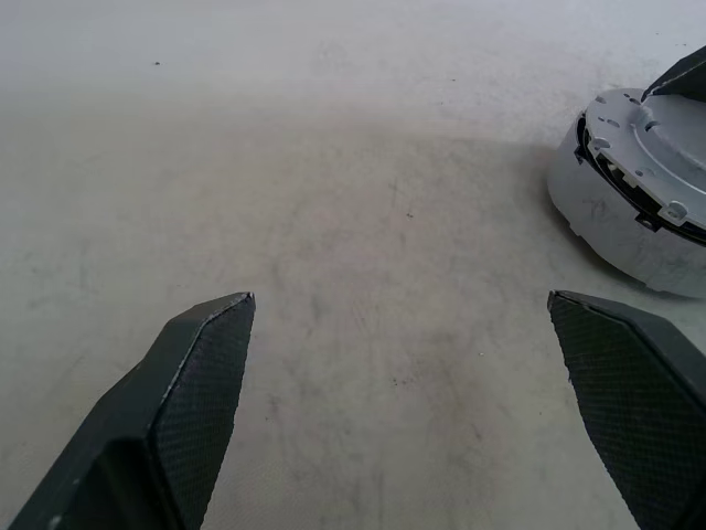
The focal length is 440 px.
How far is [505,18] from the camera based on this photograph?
0.961 feet

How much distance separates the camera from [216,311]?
0.267 ft

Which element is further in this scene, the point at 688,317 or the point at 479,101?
the point at 479,101

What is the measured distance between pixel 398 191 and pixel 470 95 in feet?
0.287

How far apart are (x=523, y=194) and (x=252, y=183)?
4.39 inches

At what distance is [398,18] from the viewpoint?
0.914ft

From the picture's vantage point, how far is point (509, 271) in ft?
0.513

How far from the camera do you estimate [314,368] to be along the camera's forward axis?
12.5 cm

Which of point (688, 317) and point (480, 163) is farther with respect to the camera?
point (480, 163)

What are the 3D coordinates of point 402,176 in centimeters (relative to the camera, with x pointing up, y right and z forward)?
(3.9, 2.2, 18.6)

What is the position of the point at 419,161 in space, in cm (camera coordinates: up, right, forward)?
(4.6, 3.0, 19.3)

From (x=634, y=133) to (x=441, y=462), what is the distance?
0.143 metres

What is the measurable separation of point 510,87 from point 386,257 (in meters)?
0.145

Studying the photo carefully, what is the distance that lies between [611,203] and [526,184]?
0.042 meters

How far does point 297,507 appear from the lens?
0.101m

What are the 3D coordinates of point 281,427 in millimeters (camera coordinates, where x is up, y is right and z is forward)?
(-42, -18, 112)

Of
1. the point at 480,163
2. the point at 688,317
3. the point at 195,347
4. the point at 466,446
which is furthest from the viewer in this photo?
the point at 480,163

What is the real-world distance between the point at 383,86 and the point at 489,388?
16.7cm

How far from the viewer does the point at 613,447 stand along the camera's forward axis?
0.251 ft

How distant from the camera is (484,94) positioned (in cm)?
23.0

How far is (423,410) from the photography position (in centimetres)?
12.0

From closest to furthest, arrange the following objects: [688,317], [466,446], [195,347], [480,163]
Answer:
1. [195,347]
2. [466,446]
3. [688,317]
4. [480,163]

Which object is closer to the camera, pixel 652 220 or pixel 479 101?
pixel 652 220
